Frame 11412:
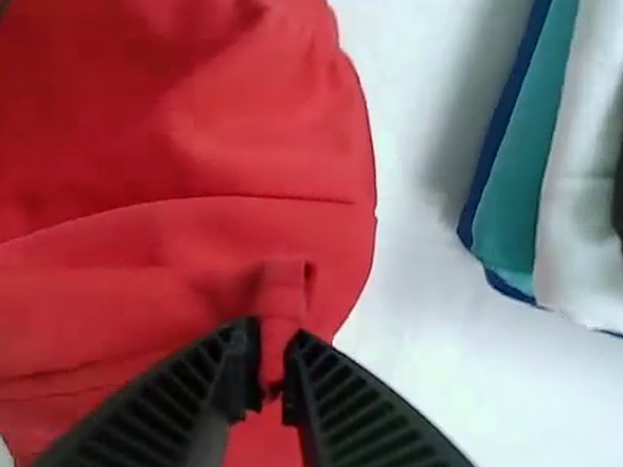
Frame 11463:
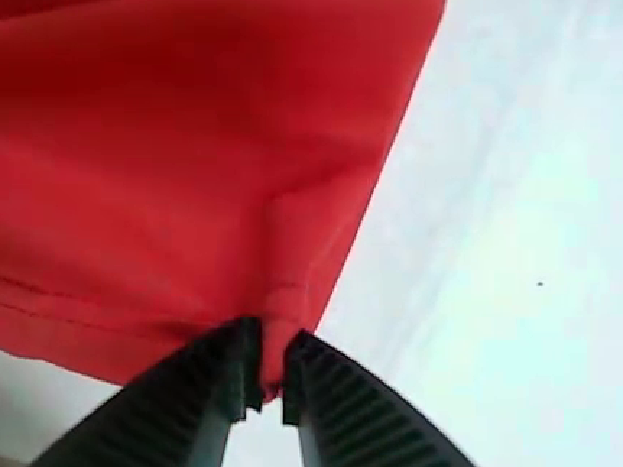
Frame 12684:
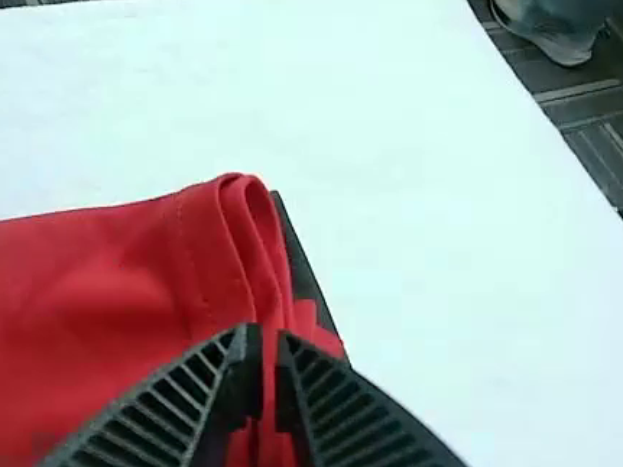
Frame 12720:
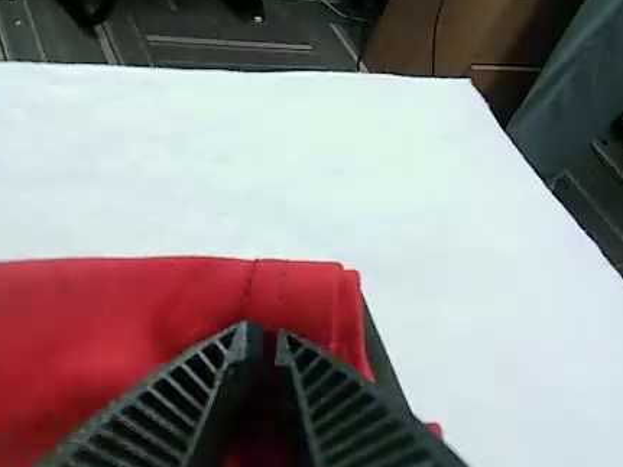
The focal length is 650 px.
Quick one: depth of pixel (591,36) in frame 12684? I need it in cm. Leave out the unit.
156.4
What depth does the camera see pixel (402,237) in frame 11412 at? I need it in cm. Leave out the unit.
23.6
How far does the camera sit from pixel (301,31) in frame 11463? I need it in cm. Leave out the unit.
13.2
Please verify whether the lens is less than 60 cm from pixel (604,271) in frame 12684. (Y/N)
Y
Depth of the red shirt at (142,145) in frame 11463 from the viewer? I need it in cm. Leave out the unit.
14.3
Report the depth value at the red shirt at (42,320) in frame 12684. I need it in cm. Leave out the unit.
18.5
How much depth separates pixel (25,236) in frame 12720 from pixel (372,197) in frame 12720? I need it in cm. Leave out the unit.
7.3
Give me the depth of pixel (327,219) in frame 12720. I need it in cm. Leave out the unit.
26.5
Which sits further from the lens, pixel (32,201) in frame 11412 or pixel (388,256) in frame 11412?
pixel (388,256) in frame 11412
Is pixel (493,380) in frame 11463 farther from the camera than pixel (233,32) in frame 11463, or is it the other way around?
pixel (493,380) in frame 11463
